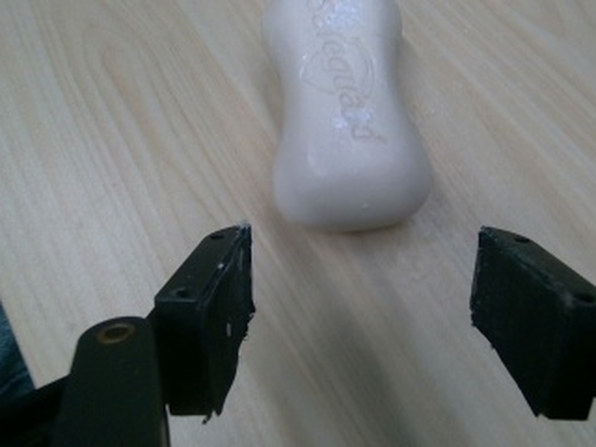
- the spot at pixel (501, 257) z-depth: 8.2 cm
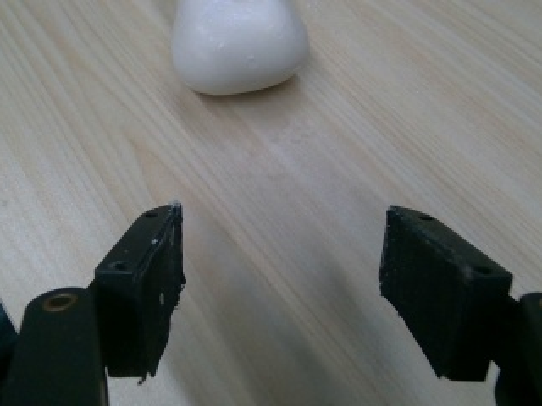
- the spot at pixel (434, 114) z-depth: 15.7 cm
